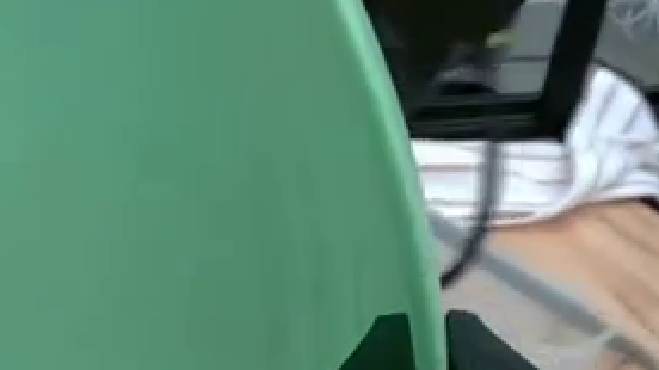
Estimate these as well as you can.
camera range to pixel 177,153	0.126m.
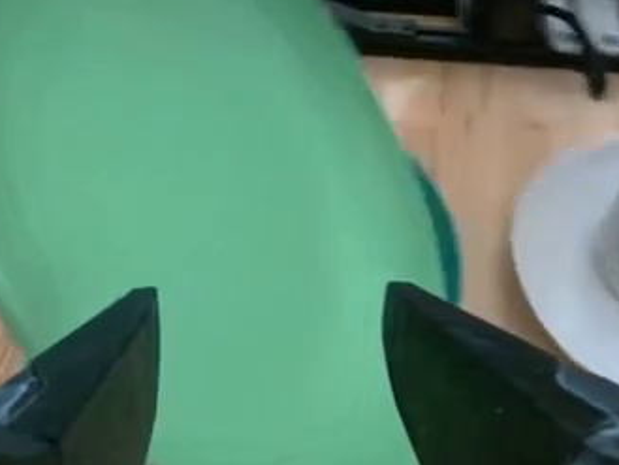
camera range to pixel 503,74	0.519m.
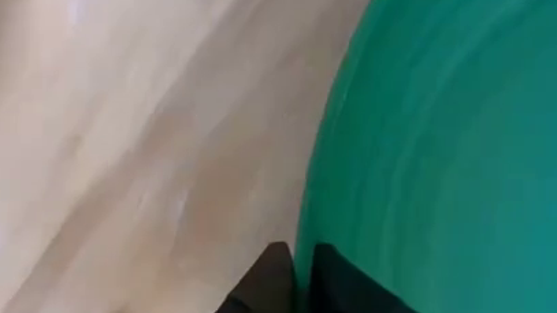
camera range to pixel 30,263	0.127m.
